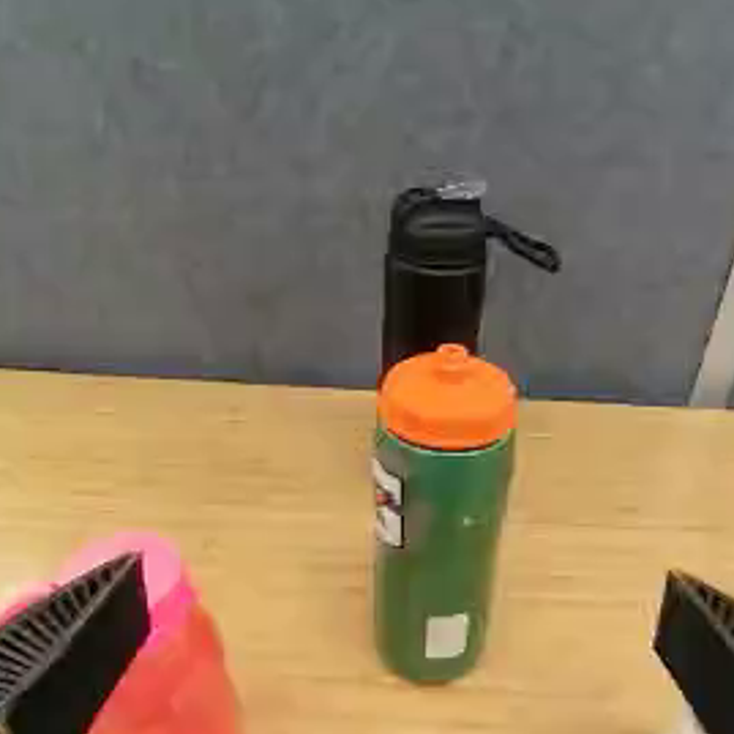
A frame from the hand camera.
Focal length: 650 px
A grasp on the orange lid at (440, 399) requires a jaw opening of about 6.4 centimeters.
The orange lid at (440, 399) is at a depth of 30.7 centimeters.
